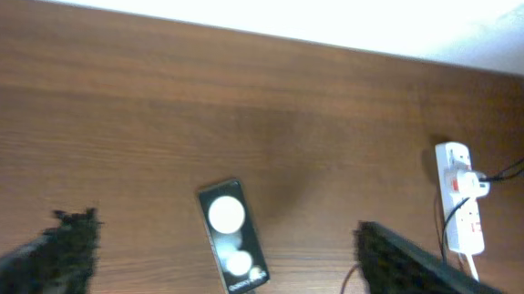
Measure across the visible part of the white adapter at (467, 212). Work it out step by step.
Actual size ~ 20.9 cm
Edges: (459, 143), (473, 254)
Apparent size = sqrt((473 - 459)**2 + (254 - 143)**2) = 112 px
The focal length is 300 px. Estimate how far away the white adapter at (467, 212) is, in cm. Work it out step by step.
Distance = focal length * actual size / apparent size = 300 * 20.9 / 112 = 56.0 cm
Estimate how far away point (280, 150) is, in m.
0.512
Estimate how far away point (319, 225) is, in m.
0.500
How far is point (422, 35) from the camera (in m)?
0.558
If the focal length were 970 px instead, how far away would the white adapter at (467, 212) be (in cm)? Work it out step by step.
Distance = focal length * actual size / apparent size = 970 * 20.9 / 112 = 181.0 cm
